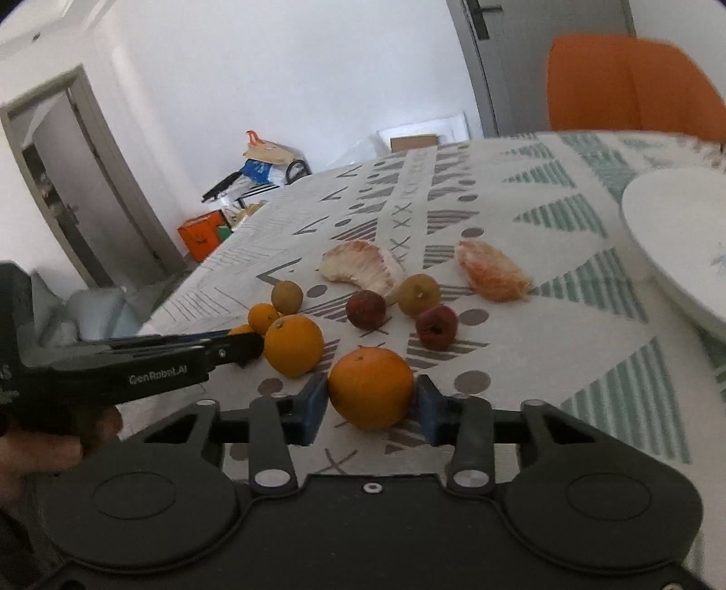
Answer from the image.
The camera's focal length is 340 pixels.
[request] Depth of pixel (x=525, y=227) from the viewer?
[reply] 24.4cm.
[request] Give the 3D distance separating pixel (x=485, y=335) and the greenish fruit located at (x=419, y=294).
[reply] 4.7cm.
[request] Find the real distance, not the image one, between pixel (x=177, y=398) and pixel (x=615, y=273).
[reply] 32.7cm.
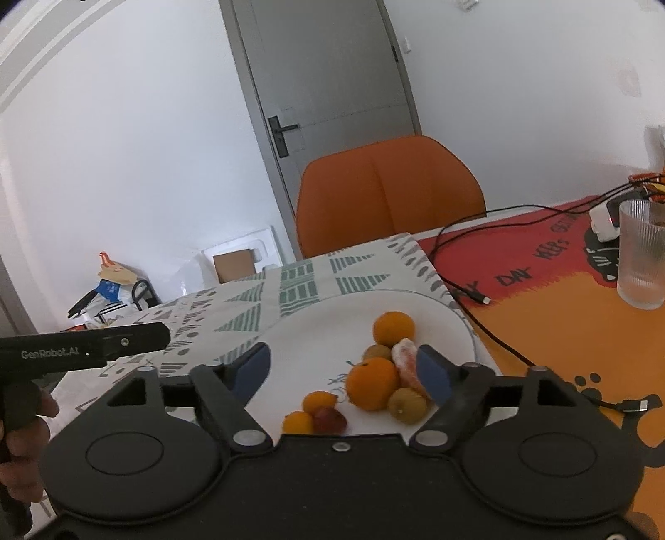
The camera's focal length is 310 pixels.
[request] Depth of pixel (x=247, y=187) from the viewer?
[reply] 164.0cm.
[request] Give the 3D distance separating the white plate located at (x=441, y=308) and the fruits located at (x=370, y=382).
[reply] 9.8cm.
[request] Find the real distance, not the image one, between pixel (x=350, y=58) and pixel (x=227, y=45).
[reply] 69.3cm.
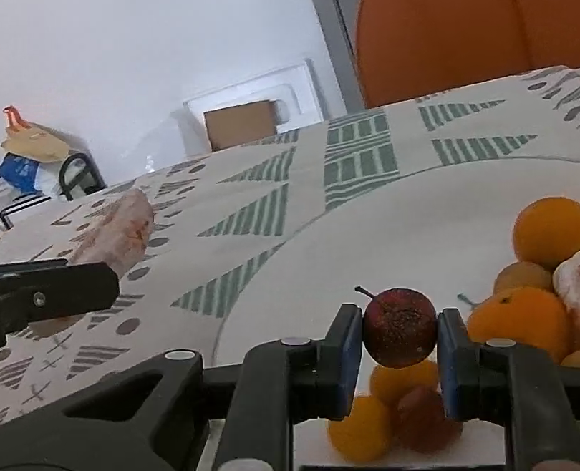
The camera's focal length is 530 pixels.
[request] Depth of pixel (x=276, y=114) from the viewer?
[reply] 175.7cm.
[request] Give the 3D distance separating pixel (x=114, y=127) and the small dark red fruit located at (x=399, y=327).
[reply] 196.0cm.
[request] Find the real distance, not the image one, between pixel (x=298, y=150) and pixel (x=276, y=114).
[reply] 132.0cm.
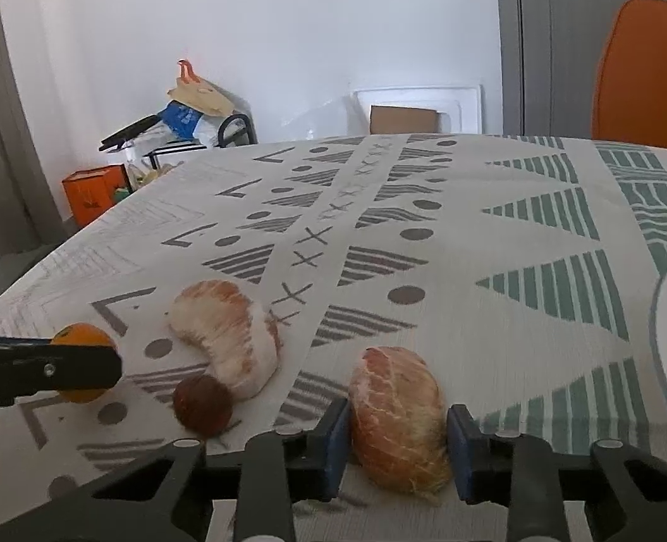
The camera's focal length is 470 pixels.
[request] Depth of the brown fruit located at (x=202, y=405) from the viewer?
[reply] 18.0cm.
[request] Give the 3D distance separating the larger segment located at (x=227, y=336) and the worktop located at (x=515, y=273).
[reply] 14.8cm.
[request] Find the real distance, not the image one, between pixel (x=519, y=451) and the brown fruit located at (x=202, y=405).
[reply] 13.3cm.
